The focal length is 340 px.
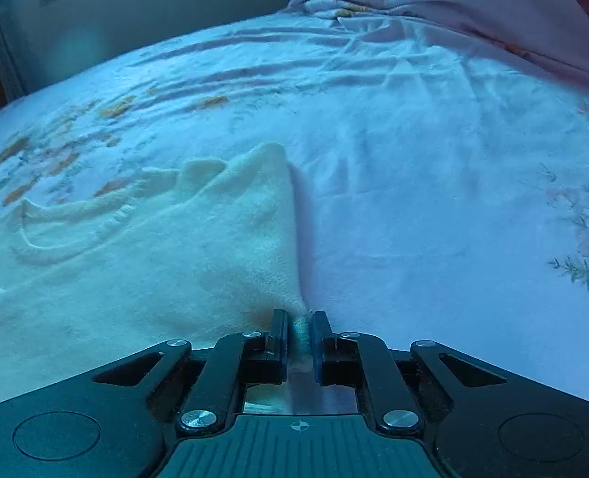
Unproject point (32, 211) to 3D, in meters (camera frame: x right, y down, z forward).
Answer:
(-0.269, -0.027, 0.278)

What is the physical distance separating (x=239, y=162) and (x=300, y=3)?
84.0 centimetres

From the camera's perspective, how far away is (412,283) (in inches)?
6.76

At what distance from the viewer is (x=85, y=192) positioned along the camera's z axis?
0.29 m

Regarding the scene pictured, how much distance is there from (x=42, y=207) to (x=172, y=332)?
9.52 inches

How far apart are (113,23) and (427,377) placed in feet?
6.35

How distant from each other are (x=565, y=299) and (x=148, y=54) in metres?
0.97

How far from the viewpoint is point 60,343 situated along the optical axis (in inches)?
6.48

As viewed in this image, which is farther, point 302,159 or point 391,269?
point 302,159

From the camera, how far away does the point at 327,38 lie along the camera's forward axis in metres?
0.51

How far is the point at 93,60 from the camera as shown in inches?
55.60

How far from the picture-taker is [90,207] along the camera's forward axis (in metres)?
0.27

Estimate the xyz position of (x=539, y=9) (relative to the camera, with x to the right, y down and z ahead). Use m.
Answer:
(0.411, -0.387, 0.367)

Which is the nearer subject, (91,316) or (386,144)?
(91,316)

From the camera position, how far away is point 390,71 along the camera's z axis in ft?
1.24

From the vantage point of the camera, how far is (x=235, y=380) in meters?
0.07

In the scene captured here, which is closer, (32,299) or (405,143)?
(32,299)
